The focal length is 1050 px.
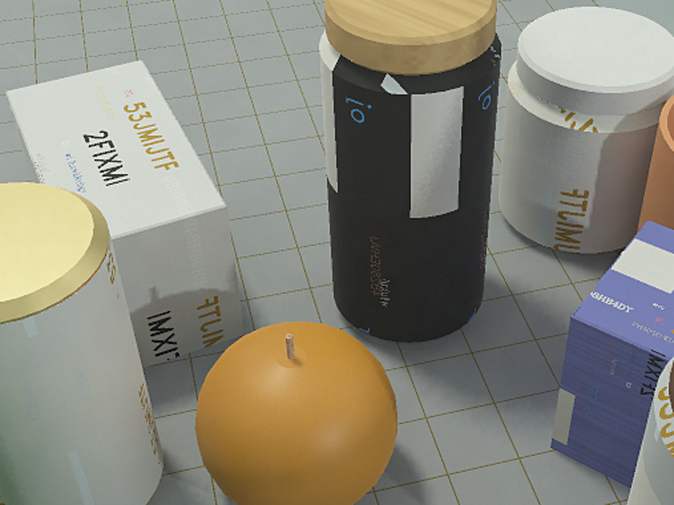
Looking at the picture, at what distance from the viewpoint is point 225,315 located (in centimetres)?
45.5

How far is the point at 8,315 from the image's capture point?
0.311 metres

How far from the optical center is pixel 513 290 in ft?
1.581

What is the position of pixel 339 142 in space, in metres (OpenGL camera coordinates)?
(0.001, 0.041, -0.400)

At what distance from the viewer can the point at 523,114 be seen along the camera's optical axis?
464 mm

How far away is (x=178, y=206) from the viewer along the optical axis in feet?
1.374

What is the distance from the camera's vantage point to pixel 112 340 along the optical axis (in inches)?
13.57

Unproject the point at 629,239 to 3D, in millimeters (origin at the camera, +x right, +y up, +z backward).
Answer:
(138, 6, -491)

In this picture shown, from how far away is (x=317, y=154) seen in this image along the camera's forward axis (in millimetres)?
567

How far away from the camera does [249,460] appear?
0.354m

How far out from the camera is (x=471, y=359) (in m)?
0.451

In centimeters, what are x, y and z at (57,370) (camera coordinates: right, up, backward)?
(-8.6, -3.6, -33.0)
